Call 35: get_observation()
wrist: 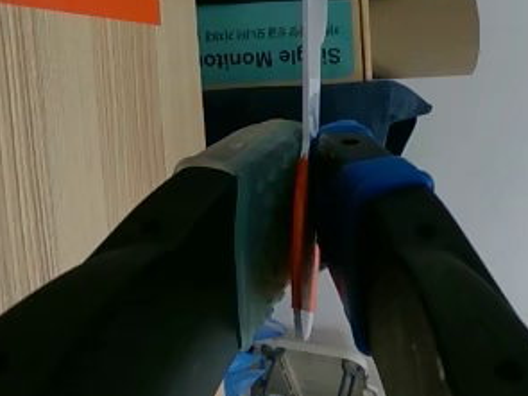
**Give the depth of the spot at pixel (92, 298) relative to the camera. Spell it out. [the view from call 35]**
eight centimetres

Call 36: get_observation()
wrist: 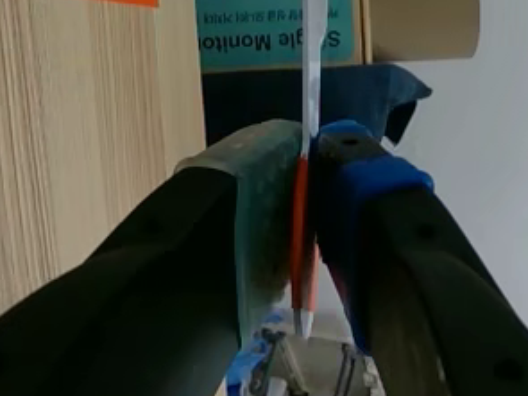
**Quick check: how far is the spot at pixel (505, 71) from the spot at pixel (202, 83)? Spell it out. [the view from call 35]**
seventy-seven centimetres

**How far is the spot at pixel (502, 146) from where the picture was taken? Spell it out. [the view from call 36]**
one hundred thirty-six centimetres

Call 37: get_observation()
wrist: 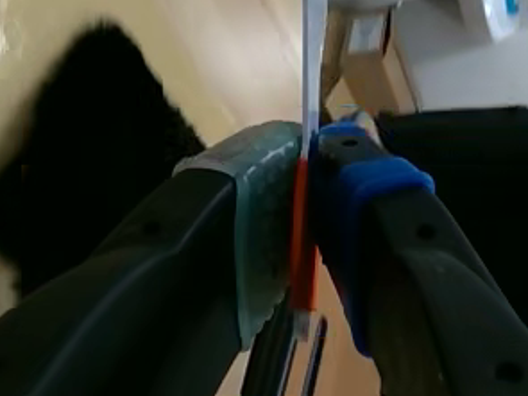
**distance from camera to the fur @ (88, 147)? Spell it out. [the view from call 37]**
nineteen centimetres

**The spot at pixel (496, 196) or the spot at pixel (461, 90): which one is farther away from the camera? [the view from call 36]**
the spot at pixel (496, 196)

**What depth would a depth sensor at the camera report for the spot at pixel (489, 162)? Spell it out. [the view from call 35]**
one hundred thirty-seven centimetres

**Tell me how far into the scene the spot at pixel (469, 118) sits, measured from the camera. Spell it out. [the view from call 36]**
one hundred thirty-one centimetres

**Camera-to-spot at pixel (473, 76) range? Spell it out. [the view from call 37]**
two hundred thirty-six centimetres

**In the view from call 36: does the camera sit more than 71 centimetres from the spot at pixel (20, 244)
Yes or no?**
no

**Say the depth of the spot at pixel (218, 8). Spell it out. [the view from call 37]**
forty-seven centimetres

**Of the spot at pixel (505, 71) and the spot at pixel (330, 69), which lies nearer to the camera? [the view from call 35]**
the spot at pixel (330, 69)

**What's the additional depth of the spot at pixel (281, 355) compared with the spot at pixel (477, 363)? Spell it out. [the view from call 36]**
two hundred twenty-one centimetres

